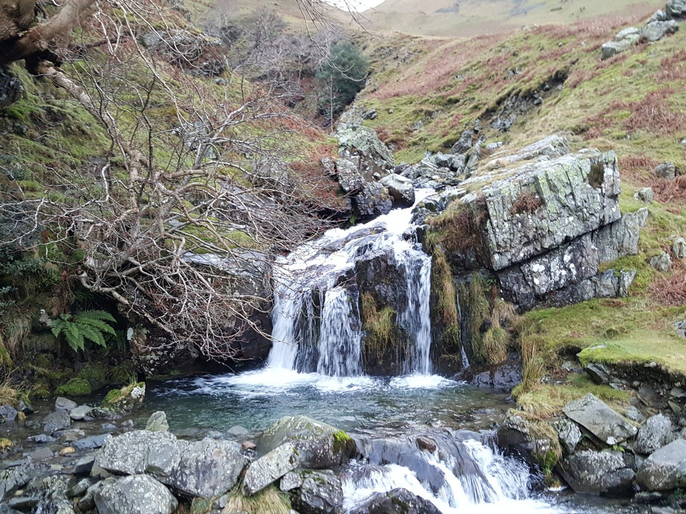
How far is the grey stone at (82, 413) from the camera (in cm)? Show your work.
Edge pixels: (70, 418), (92, 407)
Physical span ≈ 40.2 cm
Span in the image = √((92 - 70)² + (418 - 407)²) = 25 px
Focal length ≈ 470 px
Depth = focal length × physical span / span in the image = 470 × 40.2 / 25 = 755.8 cm
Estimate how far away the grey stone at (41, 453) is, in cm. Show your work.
Edge pixels: (30, 457), (52, 451)
Physical span ≈ 29.5 cm
Span in the image = √((52 - 30)² + (457 - 451)²) = 23 px
Depth = focal length × physical span / span in the image = 470 × 29.5 / 23 = 602.8 cm
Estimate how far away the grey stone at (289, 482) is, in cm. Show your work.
Edge pixels: (279, 481), (302, 481)
Physical span ≈ 27.5 cm
Span in the image = 302 - 279 = 23 px
Depth = focal length × physical span / span in the image = 470 × 27.5 / 23 = 562.0 cm
